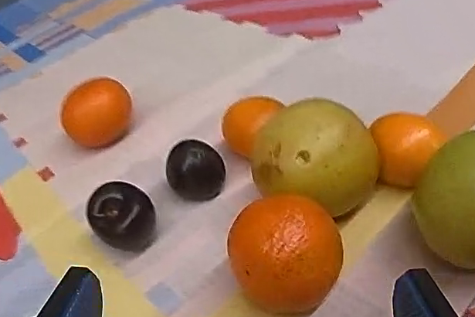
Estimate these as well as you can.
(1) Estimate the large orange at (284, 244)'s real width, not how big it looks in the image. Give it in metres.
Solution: 0.037
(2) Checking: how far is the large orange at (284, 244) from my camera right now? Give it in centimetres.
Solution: 14.5
